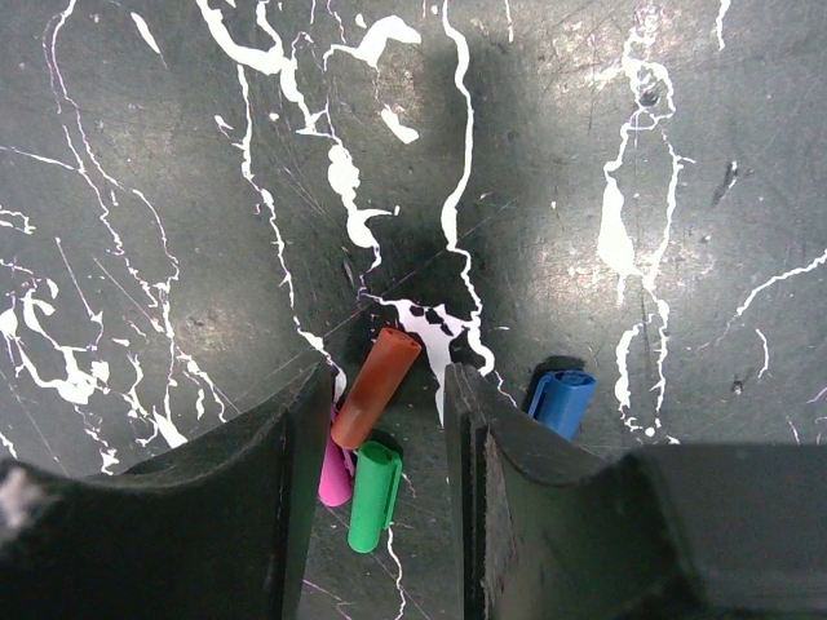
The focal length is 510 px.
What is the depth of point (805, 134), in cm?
12.1
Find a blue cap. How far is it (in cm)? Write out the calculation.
Position in the image: (564, 393)
Opposite edges: (537, 389), (585, 409)
Span in the image = √((585 − 537)² + (409 − 389)²) = 52 px
Actual span ≈ 1.4 cm
Distance = focal length × actual span / span in the image = 510 × 1.4 / 52 = 13.7 cm
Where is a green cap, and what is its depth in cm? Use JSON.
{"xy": [380, 464], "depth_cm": 15.9}
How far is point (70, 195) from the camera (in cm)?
14.8
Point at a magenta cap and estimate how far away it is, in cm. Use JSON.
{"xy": [337, 465], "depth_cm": 16.5}
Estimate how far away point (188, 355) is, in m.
0.17
